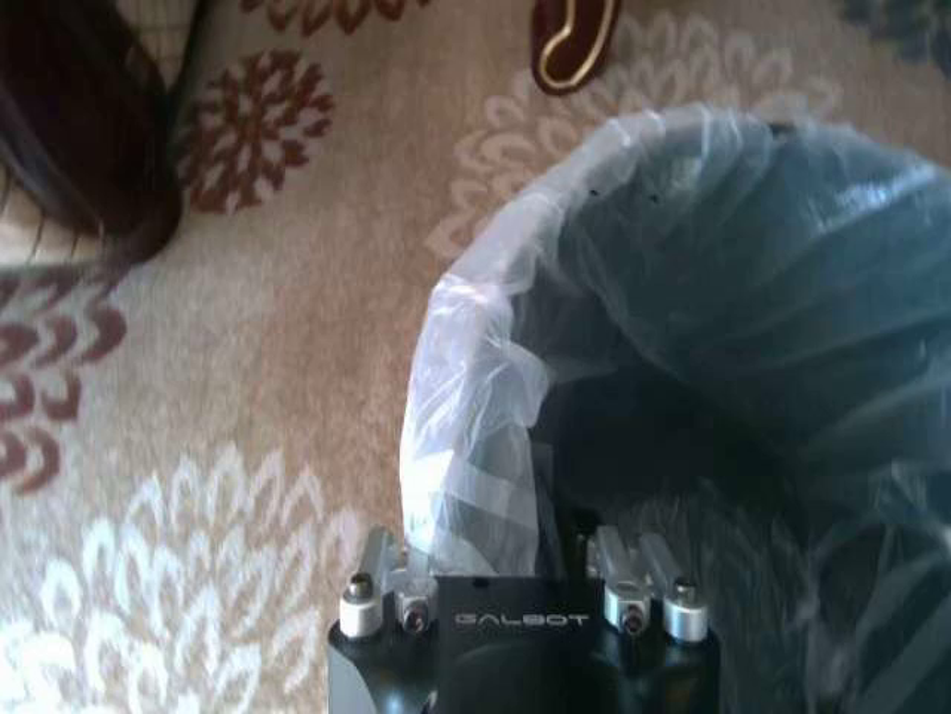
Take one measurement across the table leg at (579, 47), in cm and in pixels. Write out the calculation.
True span ≈ 8.8 cm
Edge pixels: (531, 47), (608, 47)
Apparent span = 608 - 531 = 77 px
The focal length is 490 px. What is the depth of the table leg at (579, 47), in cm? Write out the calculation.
Distance from the camera = focal length × true span / apparent span = 490 × 8.8 / 77 = 56.0 cm
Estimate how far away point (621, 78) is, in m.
0.553
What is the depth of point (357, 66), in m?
0.634
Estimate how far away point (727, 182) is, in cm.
20.7
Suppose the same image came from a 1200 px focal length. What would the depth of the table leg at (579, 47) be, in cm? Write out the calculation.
Distance from the camera = focal length × true span / apparent span = 1200 × 8.8 / 77 = 137.1 cm
